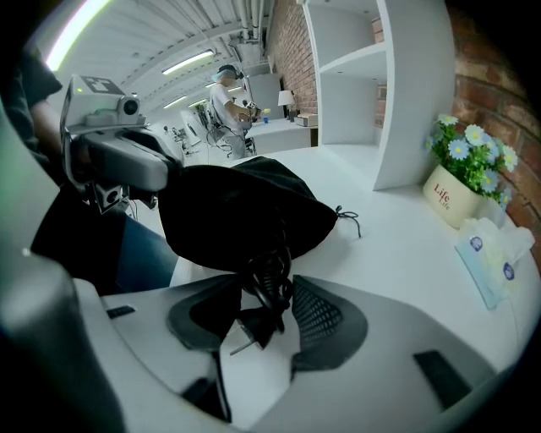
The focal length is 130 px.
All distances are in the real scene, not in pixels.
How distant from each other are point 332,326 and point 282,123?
1459 mm

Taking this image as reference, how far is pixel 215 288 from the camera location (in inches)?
2.89

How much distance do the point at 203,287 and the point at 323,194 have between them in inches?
9.17

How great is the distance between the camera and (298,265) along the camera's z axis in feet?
0.479

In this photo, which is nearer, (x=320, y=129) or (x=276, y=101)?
(x=320, y=129)

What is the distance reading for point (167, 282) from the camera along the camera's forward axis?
15.0cm

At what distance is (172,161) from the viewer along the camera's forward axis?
8.4cm

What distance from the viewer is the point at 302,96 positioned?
3.578ft

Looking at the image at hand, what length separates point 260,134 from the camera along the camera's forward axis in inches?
35.10

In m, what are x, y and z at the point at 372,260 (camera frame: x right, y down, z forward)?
(0.127, 0.059, 0.129)

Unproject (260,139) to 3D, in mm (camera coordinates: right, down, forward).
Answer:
(-74, -571, 917)

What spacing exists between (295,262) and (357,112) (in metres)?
0.508

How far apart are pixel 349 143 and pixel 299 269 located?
474 mm

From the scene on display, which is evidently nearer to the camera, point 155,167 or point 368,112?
point 155,167

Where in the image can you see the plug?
(244, 326)

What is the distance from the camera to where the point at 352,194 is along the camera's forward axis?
0.711 feet

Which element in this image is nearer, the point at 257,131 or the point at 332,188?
the point at 332,188

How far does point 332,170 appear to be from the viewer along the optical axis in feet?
0.938
